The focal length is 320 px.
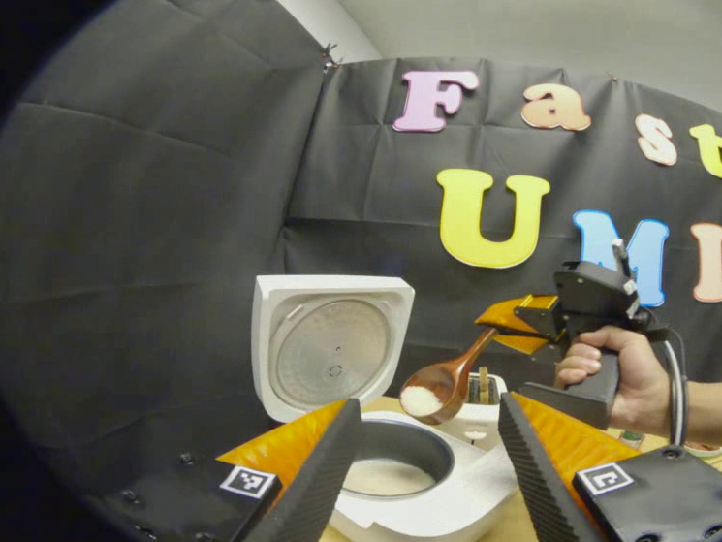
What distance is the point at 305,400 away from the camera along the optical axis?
1.472 feet

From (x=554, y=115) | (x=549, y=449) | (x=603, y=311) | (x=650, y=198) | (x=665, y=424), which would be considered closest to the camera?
(x=549, y=449)

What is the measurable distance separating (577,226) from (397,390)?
0.855 m

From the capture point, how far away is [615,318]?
0.208m

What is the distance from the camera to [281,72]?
0.910 metres

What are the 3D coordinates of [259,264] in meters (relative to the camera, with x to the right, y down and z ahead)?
(-0.343, -0.025, 0.997)

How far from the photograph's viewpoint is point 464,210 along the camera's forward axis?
909mm

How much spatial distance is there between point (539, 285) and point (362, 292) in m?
0.658

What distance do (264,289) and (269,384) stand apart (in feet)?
0.530

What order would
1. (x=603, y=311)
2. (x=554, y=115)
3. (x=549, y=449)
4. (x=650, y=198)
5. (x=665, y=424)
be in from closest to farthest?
(x=549, y=449) < (x=665, y=424) < (x=603, y=311) < (x=650, y=198) < (x=554, y=115)

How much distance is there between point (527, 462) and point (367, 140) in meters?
1.154

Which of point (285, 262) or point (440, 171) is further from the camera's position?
point (285, 262)

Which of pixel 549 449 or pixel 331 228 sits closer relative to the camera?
pixel 549 449

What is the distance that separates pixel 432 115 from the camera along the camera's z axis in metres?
0.980

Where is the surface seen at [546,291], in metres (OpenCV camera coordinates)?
(0.558, 0.073, 0.817)

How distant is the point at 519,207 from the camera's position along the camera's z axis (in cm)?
84.4

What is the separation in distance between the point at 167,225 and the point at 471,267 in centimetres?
88.4

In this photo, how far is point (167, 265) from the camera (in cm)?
69.6

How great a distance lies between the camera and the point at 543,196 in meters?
0.829

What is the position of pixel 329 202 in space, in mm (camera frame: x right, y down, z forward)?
(-119, -272, 1064)

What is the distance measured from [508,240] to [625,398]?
30.55 inches

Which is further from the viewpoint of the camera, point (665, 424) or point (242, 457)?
point (665, 424)

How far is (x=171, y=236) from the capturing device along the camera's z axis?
2.295ft
